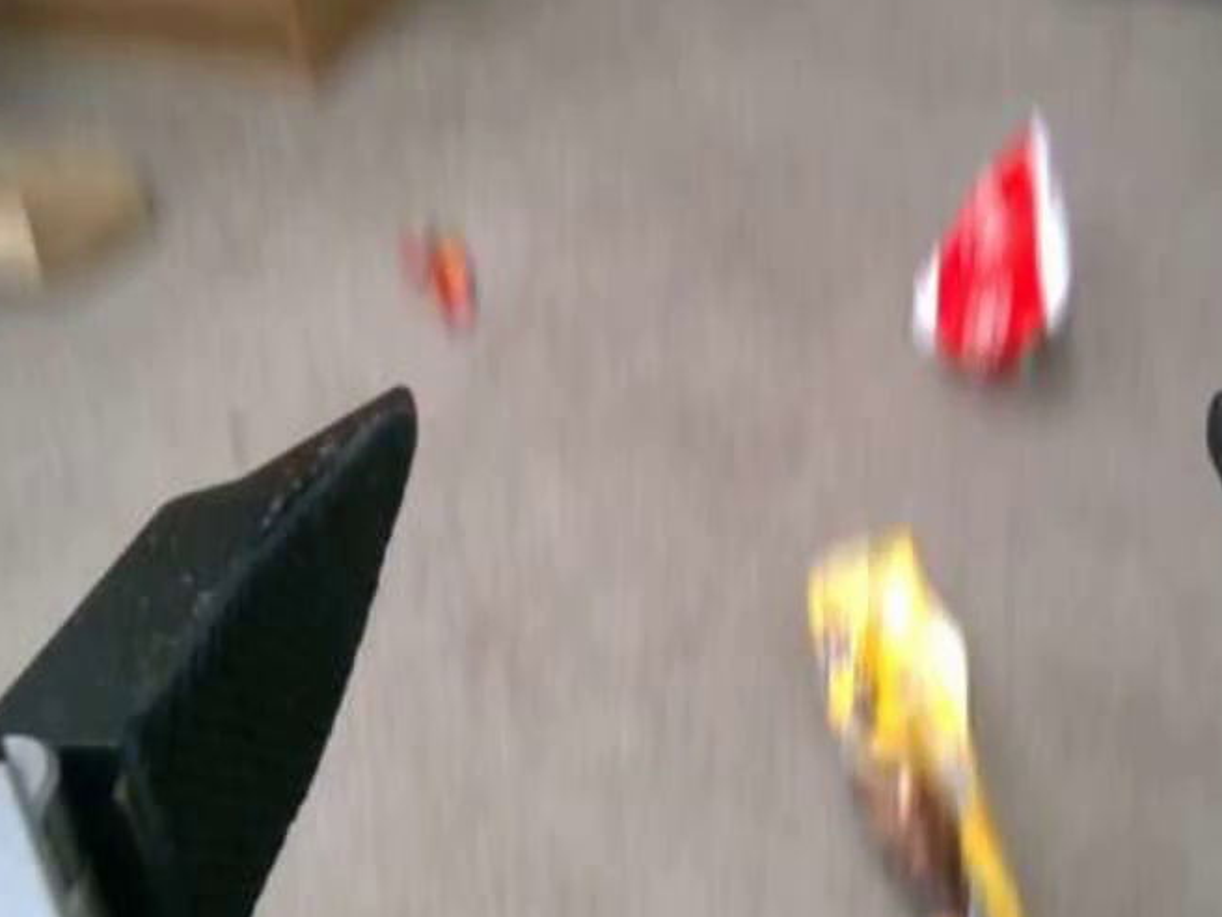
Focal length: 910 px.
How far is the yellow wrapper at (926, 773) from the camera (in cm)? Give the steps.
Real span: about 5.5 cm
Opposite edges: (858, 789), (978, 761)
Span in pixels = sqrt((978 - 858)^2 + (789 - 761)^2) = 123 px
Distance = focal length * real span / span in pixels = 910 * 5.5 / 123 = 40.7 cm
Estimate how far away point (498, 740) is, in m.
0.45
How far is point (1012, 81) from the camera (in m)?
0.82
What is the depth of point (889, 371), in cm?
59.9
